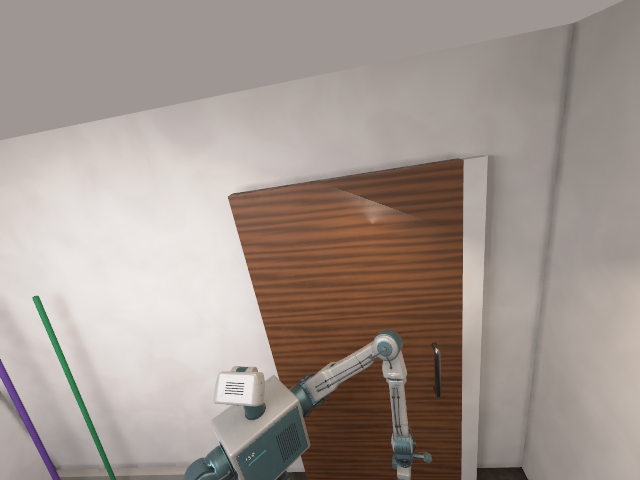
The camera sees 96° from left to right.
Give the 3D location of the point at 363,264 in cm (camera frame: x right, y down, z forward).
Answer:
(22.4, 12.6, 148.8)

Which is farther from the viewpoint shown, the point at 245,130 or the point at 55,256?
the point at 55,256

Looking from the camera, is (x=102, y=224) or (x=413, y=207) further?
(x=102, y=224)

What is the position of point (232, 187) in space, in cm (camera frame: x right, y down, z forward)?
(-45.3, -27.2, 149.7)

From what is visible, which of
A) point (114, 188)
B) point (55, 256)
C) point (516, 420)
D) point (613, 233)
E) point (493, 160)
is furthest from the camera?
point (516, 420)

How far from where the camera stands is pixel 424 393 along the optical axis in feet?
5.808

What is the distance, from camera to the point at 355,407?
1857mm

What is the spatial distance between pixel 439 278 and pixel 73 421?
9.695 ft

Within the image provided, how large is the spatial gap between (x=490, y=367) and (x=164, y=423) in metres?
2.362

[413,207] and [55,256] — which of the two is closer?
[413,207]

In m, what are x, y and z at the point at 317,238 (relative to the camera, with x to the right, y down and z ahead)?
(-0.013, -0.008, 1.456)

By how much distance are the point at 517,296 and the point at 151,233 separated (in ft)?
6.789

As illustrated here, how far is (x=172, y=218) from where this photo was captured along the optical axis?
5.205 feet

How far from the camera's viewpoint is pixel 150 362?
199.1cm

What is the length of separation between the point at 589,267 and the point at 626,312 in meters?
0.213

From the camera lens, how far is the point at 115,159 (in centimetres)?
149.1

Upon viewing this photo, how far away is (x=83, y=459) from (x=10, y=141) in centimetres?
259.5

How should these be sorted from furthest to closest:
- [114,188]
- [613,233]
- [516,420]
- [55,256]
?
[516,420] > [55,256] > [114,188] > [613,233]

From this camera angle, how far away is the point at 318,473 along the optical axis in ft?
6.979

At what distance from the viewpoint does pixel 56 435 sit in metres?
2.368

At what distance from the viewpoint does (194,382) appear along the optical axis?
2.027 metres

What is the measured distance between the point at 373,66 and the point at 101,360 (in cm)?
249.3

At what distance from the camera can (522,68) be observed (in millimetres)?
1214
